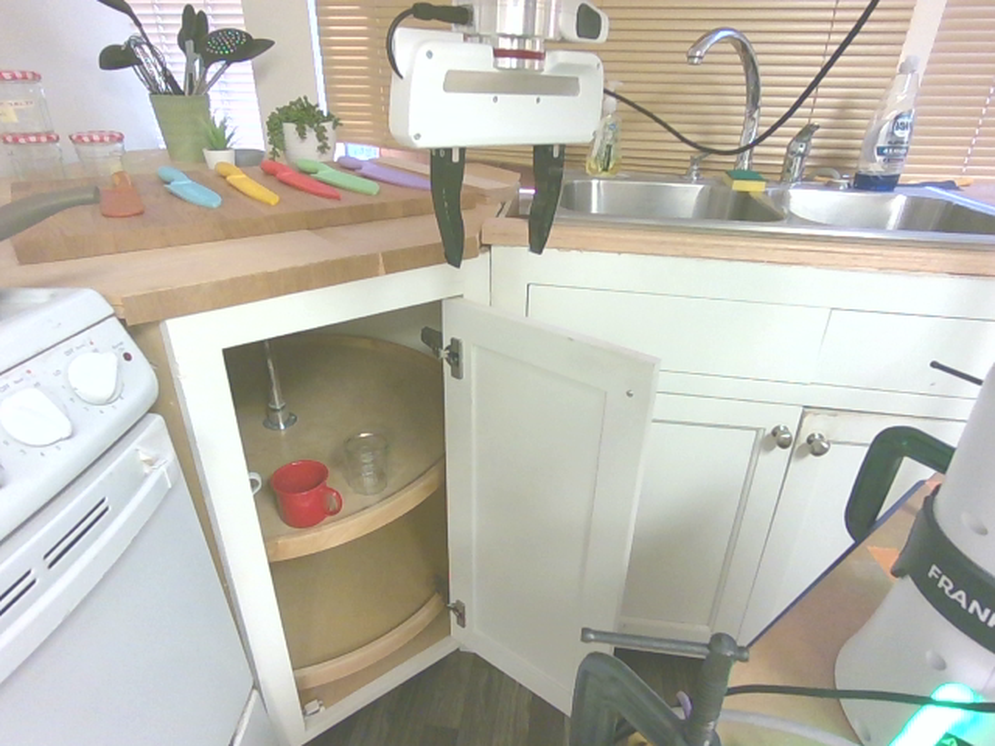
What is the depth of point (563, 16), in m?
0.46
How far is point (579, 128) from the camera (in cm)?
53.5
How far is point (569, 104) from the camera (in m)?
0.52
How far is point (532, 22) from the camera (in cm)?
44.1
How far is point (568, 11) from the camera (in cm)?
46.0
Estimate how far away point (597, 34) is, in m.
0.49
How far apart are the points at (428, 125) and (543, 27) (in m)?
0.11
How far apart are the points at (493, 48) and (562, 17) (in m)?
0.06
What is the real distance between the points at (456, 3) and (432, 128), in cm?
9.4
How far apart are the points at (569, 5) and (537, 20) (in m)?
0.04
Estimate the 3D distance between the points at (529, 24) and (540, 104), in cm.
7.0
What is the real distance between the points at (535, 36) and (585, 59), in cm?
7.4
